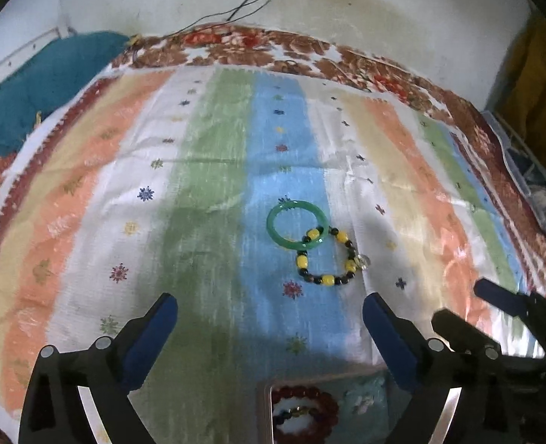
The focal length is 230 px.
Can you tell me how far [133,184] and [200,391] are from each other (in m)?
0.27

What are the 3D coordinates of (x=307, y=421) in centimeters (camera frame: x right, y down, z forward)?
(3.3, 18.5, 15.6)

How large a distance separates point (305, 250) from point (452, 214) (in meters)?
0.34

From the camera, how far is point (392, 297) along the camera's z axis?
244mm

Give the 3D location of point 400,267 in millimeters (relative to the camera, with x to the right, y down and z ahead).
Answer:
(168, 57, 269)

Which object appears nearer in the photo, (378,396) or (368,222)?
(378,396)

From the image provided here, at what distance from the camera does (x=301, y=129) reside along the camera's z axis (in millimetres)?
403

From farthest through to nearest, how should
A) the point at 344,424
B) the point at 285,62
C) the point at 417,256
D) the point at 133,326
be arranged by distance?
the point at 285,62 > the point at 417,256 > the point at 344,424 > the point at 133,326

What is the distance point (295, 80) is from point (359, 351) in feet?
2.04

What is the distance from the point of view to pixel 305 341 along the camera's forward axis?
20.5cm

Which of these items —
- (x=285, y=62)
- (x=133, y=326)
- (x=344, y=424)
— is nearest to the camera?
(x=133, y=326)

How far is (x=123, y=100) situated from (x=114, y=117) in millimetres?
73

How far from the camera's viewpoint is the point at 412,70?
72.7 cm

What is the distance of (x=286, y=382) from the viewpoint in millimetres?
179

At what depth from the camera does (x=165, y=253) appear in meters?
0.23

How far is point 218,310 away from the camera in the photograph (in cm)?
20.7

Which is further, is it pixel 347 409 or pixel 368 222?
pixel 368 222

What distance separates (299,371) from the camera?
18.8 cm

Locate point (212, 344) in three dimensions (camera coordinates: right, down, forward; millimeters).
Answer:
(-56, 111, 186)

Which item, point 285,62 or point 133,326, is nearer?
point 133,326

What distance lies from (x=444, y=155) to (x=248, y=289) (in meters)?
0.65

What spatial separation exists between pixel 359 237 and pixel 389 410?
218 millimetres

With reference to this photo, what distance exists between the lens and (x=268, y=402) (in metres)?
0.16
